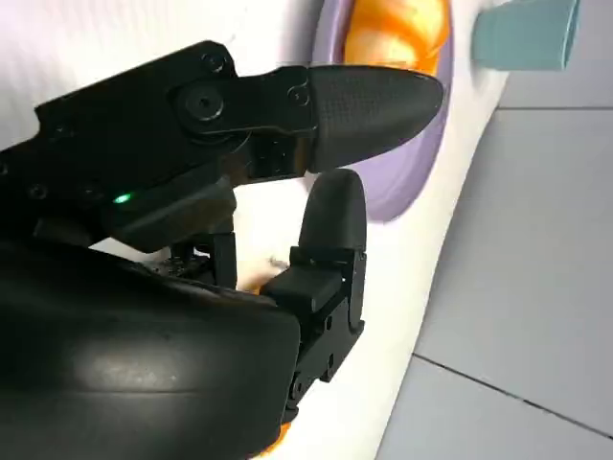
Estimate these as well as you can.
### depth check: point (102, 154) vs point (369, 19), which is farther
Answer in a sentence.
Point (369, 19) is further.

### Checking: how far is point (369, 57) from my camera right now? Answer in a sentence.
Its depth is about 19.9 centimeters.

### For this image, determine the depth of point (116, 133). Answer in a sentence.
I'd say 6.1 centimeters.

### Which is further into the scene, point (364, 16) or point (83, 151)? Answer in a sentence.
My answer is point (364, 16).

